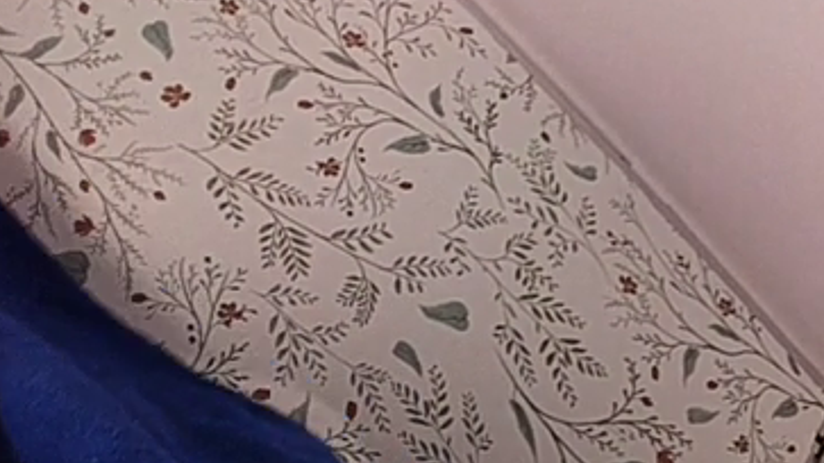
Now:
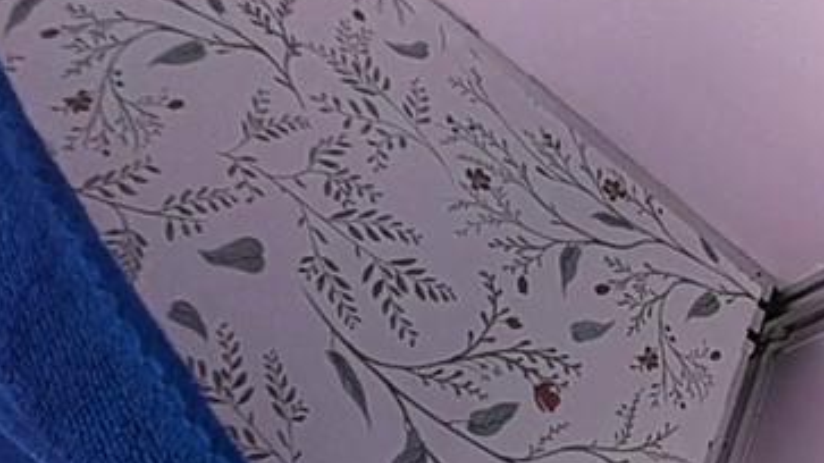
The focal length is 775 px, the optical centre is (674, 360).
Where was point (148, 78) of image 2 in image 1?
[384, 159]
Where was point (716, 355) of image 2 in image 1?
[791, 449]
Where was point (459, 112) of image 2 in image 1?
[617, 228]
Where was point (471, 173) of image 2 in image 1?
[623, 279]
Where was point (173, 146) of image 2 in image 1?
[403, 219]
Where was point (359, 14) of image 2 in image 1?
[546, 136]
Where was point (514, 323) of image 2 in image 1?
[646, 401]
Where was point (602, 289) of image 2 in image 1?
[712, 385]
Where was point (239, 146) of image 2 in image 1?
[453, 229]
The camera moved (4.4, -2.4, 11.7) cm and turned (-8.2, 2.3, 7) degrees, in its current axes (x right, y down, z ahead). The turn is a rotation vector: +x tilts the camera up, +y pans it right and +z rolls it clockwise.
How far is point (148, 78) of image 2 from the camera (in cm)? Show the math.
In image 1: (384, 159)
Lens distortion: too large to triangulate
Depth by eye ≈ 30.6 cm
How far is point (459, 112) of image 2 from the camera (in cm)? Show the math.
In image 1: (617, 228)
Lens distortion: too large to triangulate
Depth by eye ≈ 41.9 cm
